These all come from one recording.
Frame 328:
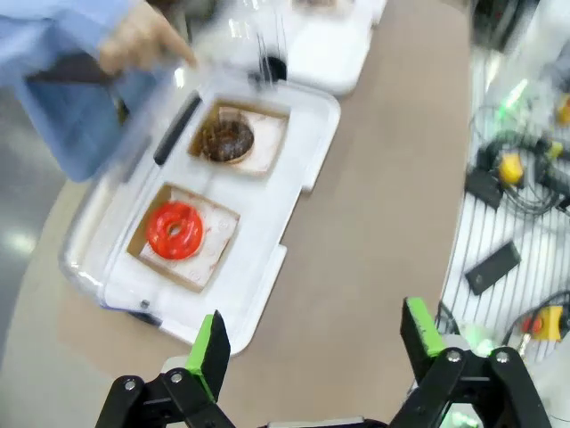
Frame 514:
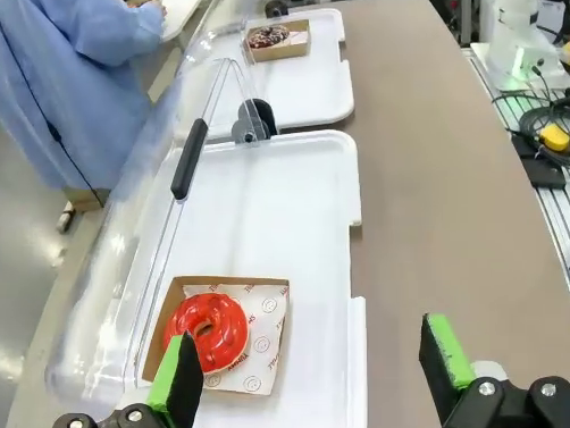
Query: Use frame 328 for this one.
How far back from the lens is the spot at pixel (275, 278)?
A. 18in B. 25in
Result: A
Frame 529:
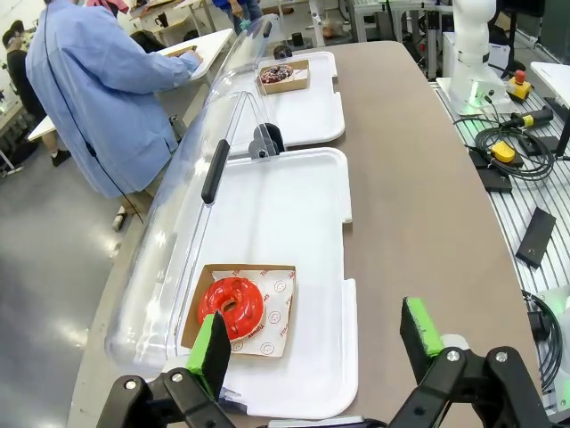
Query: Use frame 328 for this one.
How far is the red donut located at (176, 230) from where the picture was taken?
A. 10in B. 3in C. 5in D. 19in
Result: D
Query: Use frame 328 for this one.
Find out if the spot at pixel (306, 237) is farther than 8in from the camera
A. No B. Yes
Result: B
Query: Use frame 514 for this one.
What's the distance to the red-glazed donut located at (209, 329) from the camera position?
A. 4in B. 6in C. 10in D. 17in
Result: D
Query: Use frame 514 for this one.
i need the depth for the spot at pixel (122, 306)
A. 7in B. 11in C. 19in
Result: B
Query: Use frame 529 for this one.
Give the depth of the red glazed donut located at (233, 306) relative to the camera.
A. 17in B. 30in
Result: A
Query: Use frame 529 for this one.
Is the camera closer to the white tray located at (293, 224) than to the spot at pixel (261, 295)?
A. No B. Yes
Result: A
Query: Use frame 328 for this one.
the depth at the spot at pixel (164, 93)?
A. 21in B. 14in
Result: B
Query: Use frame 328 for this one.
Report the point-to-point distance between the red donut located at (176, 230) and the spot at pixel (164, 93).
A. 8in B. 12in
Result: A
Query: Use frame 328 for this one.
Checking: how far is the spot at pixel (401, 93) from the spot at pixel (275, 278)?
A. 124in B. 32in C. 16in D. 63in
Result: C
